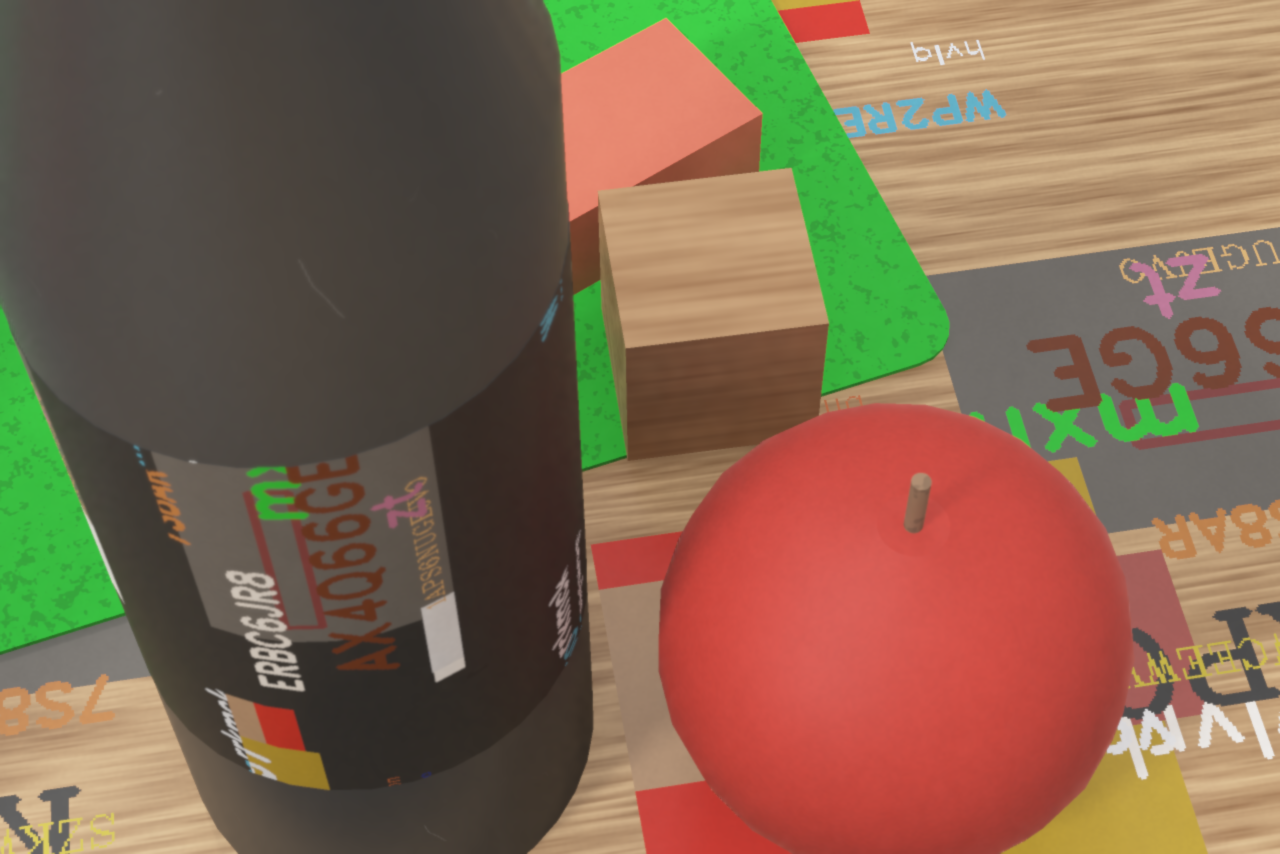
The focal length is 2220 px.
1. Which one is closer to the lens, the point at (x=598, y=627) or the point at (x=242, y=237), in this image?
the point at (x=242, y=237)
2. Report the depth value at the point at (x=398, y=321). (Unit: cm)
20.5 cm
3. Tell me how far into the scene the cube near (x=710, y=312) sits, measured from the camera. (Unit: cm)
33.2 cm
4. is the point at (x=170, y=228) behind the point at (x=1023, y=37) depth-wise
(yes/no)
no
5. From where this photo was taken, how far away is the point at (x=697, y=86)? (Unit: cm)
37.2 cm
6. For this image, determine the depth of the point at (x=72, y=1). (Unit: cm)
18.2 cm
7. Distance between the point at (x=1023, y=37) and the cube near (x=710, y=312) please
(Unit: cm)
11.0 cm
